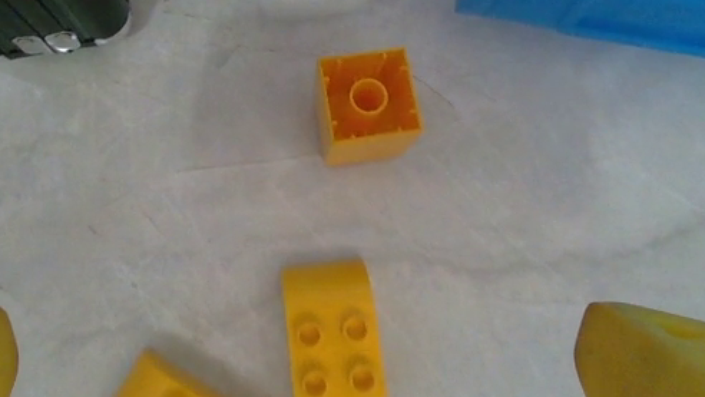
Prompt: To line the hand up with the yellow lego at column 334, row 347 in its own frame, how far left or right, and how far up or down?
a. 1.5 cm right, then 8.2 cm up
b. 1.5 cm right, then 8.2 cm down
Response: b

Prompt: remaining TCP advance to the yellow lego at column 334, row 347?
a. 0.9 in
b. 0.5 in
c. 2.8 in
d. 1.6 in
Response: c

